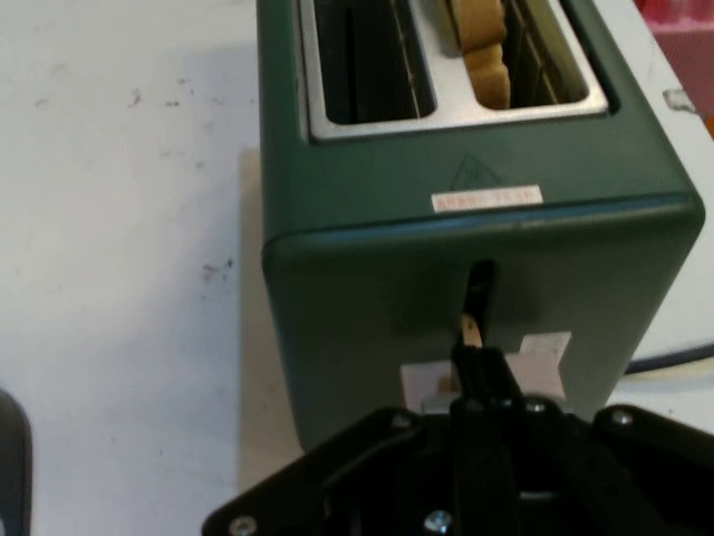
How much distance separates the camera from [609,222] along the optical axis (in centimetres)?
18.8

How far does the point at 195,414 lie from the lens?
33.0cm

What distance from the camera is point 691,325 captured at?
34.8 cm

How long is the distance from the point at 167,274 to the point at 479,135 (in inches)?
9.20

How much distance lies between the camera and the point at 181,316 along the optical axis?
0.365m

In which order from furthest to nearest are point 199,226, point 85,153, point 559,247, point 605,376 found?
point 85,153 > point 199,226 > point 605,376 > point 559,247

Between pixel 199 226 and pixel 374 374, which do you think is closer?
pixel 374 374

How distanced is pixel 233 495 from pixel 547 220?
0.198 metres

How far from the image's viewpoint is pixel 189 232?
401 mm

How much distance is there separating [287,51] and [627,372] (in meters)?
0.220

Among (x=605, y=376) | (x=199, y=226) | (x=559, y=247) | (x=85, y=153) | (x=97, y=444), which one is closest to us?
(x=559, y=247)

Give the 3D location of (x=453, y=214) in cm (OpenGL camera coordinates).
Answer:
(2.7, 1.5, -18.8)

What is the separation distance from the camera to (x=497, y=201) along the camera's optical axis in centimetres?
18.9

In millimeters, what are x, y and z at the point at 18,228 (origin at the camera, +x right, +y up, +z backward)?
(-203, 23, -408)

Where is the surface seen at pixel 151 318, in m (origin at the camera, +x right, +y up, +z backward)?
(-0.111, -0.028, -0.365)

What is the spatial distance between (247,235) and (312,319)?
0.655ft

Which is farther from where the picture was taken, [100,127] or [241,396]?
[100,127]

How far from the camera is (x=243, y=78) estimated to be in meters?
0.484

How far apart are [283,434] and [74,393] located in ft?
0.359

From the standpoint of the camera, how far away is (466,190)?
0.629 feet

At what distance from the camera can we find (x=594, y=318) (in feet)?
0.736

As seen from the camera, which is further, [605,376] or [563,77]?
[605,376]

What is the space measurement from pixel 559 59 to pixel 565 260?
79mm
